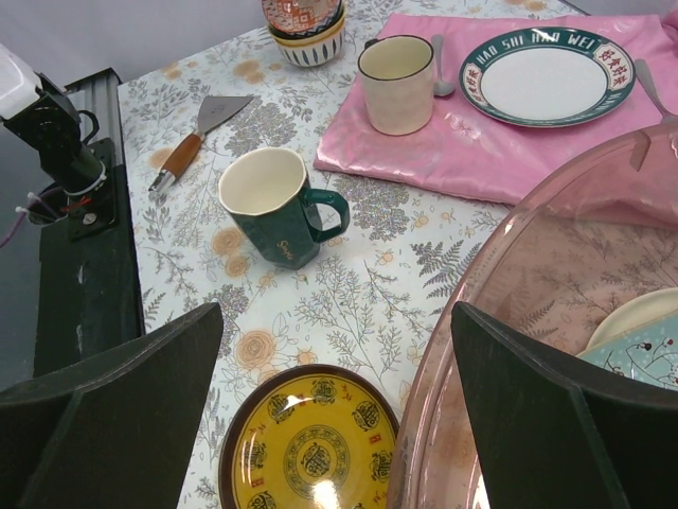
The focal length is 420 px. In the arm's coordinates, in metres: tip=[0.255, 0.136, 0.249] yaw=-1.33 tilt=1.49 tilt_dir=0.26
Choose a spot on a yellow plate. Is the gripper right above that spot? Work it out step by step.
Yellow plate: at (309, 456)
Going straight down, the gripper lands at: (387, 441)
Offset right in the image: about -0.065 m
Offset up in the image: about -0.008 m
Image right, in the arm's axes = (cos(yaw), sin(yaw)) = (cos(-1.33), sin(-1.33)) = (0.238, -0.971)
Image up, in the arm's axes = (-sin(yaw), cos(yaw)) = (0.971, 0.238)
Move = offset right * image right + offset up * image up = -0.065 * (0.238, -0.971) + (-0.008) * (0.971, 0.238) = (-0.023, 0.061) m
Target = tip + move = (0.255, 0.136) + (-0.023, 0.061) = (0.232, 0.197) m
Distance to move = sqrt((-0.023)^2 + 0.061^2) = 0.065 m
Lined up (within 0.02 m)? 0.065 >= 0.02, so no
